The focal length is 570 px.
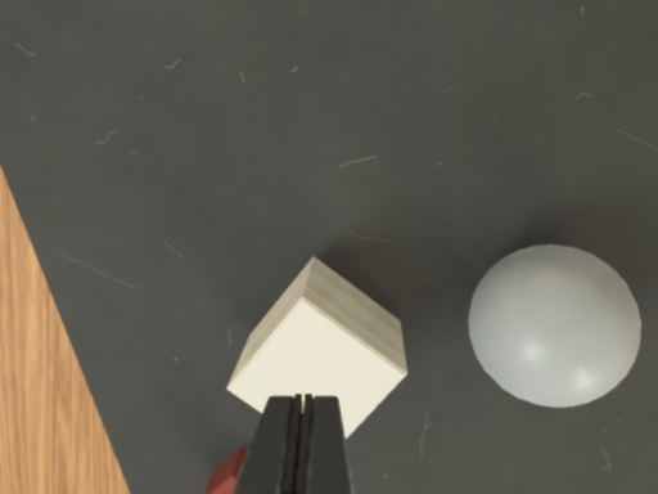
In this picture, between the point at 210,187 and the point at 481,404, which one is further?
the point at 481,404

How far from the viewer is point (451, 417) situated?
293 mm

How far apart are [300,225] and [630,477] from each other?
0.711ft

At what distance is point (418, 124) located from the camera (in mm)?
251

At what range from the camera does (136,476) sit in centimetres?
31.6

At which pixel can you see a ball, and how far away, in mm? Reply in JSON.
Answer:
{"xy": [554, 326], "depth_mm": 207}

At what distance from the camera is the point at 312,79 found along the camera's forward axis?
24.8cm

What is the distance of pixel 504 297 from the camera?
0.221m

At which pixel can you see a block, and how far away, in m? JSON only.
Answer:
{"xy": [225, 474], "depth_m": 0.292}

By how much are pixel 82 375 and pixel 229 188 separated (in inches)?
5.14

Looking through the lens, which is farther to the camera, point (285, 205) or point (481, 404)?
point (481, 404)

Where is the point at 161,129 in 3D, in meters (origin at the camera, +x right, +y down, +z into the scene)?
(-0.076, -0.053, 0.258)

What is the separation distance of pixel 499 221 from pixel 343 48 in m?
0.104

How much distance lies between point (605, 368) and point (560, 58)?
127mm

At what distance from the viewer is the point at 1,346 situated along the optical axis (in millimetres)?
297

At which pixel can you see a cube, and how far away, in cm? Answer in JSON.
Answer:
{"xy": [323, 347], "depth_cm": 22.7}

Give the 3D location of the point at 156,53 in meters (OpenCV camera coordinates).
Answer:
(-0.075, -0.084, 0.248)

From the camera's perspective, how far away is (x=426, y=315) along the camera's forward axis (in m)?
0.277

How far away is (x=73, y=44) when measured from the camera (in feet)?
0.818
